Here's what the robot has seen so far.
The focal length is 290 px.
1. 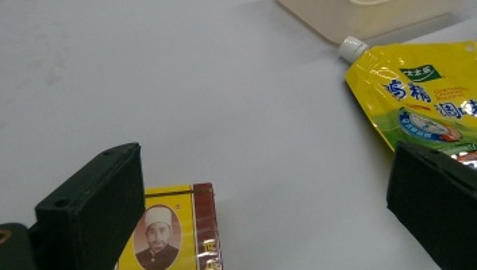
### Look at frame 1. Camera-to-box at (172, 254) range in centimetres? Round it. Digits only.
14

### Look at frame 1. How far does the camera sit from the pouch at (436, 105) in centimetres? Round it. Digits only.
25

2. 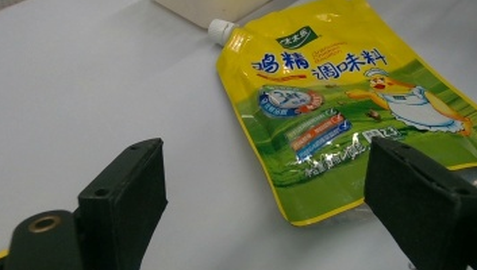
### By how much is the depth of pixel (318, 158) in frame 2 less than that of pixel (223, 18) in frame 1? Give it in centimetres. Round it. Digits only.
17

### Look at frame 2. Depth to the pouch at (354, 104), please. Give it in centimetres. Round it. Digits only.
17

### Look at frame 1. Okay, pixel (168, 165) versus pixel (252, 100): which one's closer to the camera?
pixel (168, 165)

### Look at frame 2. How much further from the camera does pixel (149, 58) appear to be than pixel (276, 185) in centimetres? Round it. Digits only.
12

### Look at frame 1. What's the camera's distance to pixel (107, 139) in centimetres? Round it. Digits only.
20

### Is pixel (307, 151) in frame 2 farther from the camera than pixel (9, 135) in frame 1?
No.

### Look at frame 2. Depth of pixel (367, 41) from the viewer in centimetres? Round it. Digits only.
24

